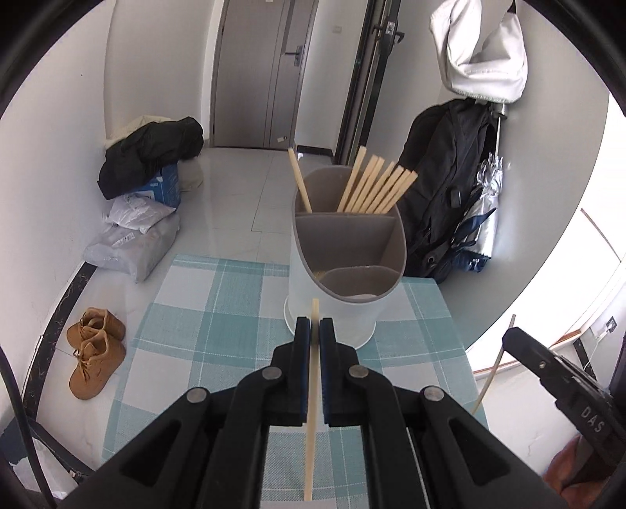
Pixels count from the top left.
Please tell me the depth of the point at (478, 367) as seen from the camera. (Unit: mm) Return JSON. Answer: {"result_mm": 544}
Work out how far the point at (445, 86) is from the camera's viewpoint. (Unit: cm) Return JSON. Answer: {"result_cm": 28.9}
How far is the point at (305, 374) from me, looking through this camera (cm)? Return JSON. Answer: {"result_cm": 7.8}
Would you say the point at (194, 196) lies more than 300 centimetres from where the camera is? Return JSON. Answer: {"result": false}
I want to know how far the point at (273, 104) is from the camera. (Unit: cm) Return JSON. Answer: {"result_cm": 186.9}
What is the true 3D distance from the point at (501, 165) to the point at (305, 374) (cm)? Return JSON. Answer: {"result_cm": 49.0}
